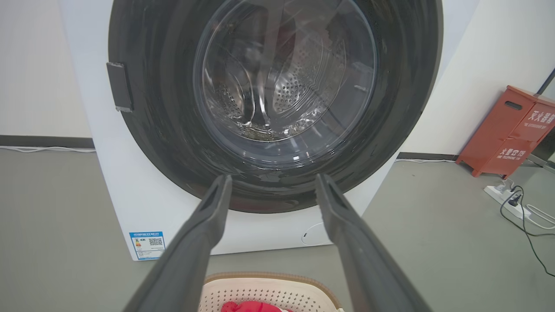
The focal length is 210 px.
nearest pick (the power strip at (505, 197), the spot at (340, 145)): the spot at (340, 145)
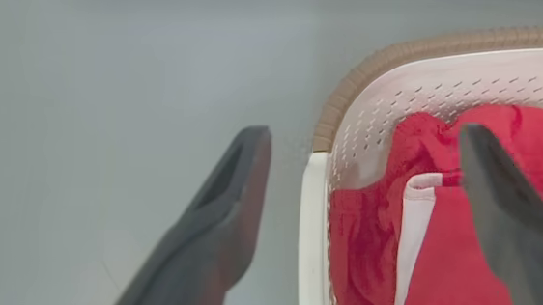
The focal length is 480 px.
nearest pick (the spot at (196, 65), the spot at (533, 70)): the spot at (533, 70)
